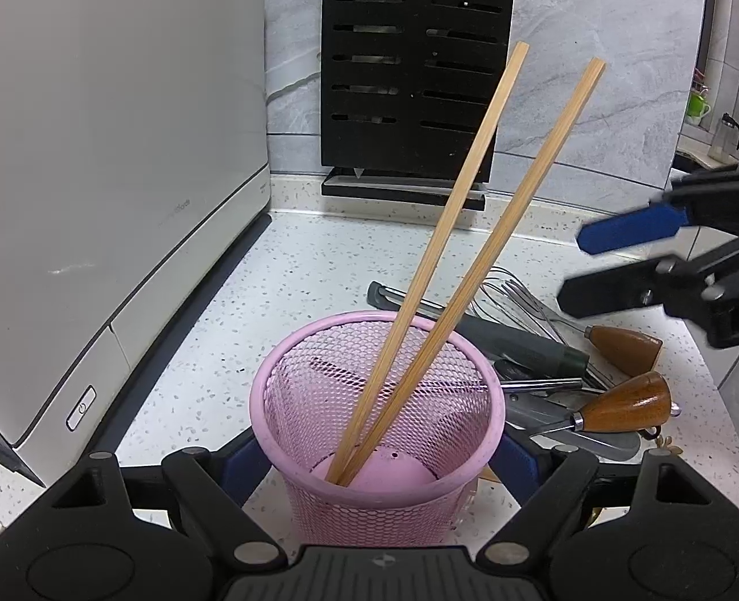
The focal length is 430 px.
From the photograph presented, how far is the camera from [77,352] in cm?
18.9

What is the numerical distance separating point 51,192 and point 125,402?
15.0cm

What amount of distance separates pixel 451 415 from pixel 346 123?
0.30m

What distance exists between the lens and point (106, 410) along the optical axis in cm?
22.8

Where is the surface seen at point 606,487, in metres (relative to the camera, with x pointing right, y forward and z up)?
(0.054, 0.079, -0.042)

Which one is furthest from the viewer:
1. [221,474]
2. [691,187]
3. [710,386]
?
[710,386]

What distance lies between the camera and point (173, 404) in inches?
9.85

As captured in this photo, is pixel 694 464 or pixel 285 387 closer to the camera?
pixel 285 387

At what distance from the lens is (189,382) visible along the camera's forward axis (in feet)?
0.88

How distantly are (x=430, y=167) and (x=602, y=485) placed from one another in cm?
34.2

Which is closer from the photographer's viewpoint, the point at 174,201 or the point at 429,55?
the point at 174,201

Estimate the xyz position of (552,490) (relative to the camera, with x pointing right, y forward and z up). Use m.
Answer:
(0.036, 0.073, -0.037)

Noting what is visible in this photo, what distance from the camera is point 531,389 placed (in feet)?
0.81

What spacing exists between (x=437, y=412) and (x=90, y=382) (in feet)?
0.62

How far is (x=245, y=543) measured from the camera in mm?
60

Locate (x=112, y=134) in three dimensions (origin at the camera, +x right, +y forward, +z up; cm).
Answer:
(-13.9, 19.0, 9.3)

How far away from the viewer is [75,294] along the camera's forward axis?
0.604 ft

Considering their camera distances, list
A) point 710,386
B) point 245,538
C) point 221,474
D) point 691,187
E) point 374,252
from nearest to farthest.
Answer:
point 245,538 < point 221,474 < point 691,187 < point 710,386 < point 374,252

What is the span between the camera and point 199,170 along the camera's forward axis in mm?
296

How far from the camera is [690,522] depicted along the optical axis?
5.2cm

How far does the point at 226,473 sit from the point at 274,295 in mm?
254

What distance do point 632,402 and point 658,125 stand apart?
1.047 feet

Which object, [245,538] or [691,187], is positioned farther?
[691,187]
